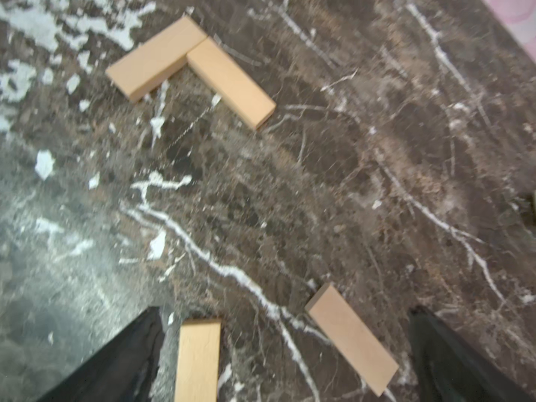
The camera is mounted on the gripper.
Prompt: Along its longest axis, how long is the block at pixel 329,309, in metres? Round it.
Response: 0.09 m

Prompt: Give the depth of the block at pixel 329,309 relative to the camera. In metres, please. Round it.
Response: 0.22 m

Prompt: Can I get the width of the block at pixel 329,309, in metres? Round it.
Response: 0.03 m

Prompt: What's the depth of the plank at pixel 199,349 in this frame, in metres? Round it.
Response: 0.19 m

